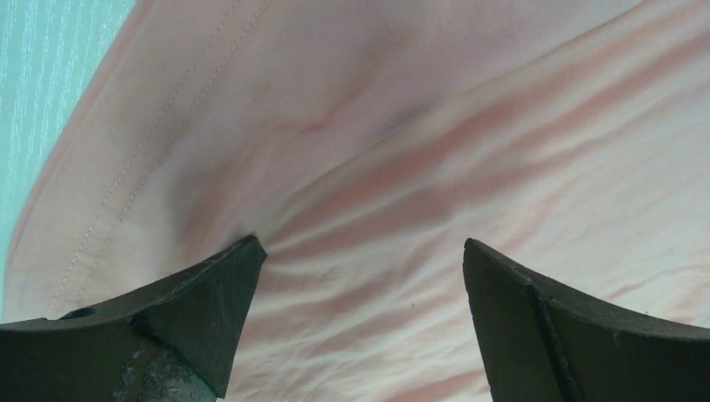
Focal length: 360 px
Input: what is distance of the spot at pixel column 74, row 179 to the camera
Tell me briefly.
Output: Roughly 124 millimetres.
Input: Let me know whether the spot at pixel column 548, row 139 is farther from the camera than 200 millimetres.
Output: No
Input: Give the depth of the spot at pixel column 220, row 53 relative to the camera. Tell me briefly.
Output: The spot at pixel column 220, row 53 sits about 119 millimetres away.
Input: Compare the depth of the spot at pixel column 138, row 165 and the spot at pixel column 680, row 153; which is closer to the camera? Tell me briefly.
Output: Pretty sure it's the spot at pixel column 138, row 165.
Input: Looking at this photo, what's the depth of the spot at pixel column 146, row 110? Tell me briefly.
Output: That's 121 millimetres.
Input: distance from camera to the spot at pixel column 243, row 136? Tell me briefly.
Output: Estimated at 132 millimetres.
